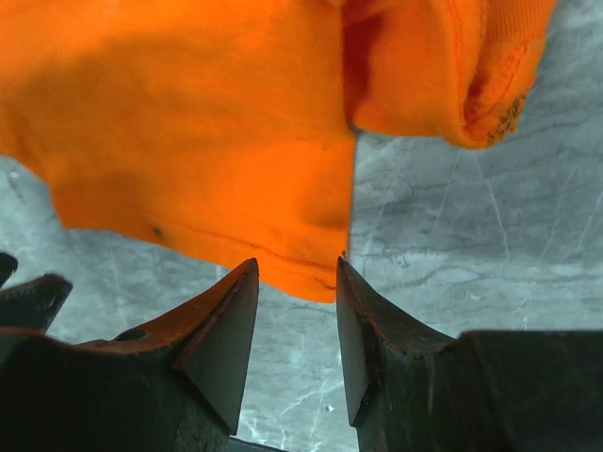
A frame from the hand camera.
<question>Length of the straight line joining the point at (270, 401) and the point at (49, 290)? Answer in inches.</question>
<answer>6.4</answer>
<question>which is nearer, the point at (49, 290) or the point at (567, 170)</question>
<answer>point at (567, 170)</answer>
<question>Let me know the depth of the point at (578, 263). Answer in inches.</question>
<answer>5.4</answer>
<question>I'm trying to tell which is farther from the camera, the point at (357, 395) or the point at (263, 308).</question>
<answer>point at (263, 308)</answer>
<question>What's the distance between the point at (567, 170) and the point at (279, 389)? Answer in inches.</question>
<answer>8.4</answer>
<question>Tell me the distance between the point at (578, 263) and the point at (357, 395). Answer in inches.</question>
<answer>4.2</answer>
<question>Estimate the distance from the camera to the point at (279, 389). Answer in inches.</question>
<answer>9.9</answer>
